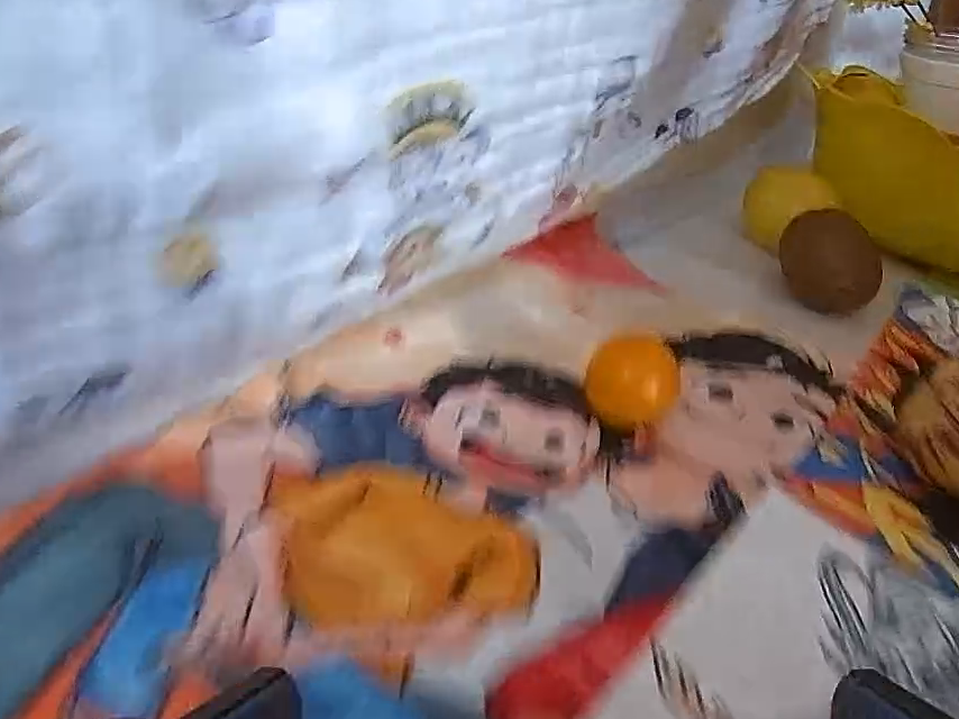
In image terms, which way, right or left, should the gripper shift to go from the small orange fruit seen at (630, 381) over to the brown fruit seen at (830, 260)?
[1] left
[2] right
2
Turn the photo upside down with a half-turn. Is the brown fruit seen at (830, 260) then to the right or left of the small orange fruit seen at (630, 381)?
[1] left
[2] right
1
